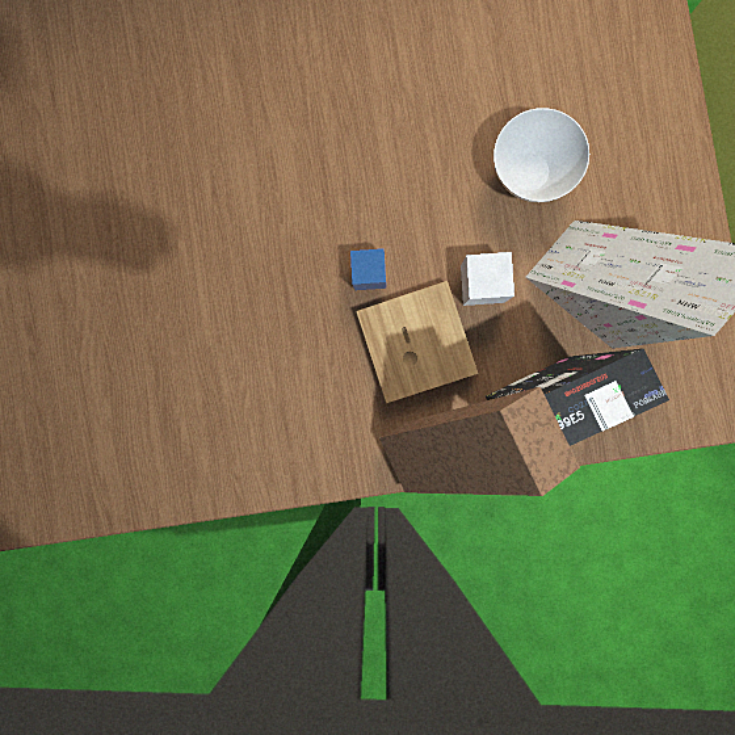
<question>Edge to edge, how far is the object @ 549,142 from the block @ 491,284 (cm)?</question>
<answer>5.7</answer>
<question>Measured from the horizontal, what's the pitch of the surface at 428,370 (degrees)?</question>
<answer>0</answer>
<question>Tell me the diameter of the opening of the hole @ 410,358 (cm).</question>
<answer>1.6</answer>
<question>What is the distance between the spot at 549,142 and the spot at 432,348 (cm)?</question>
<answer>26.0</answer>
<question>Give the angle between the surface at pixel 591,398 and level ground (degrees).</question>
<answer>0</answer>
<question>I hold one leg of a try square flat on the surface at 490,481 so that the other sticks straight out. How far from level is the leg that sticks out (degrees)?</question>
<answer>30</answer>
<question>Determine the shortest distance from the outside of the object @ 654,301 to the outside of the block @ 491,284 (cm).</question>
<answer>2.5</answer>
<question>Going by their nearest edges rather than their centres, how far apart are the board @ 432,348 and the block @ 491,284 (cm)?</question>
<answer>1.1</answer>
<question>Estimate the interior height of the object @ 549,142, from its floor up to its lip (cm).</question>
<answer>4.1</answer>
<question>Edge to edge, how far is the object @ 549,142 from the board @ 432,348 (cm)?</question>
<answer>11.1</answer>
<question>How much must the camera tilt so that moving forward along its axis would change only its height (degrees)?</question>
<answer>4</answer>
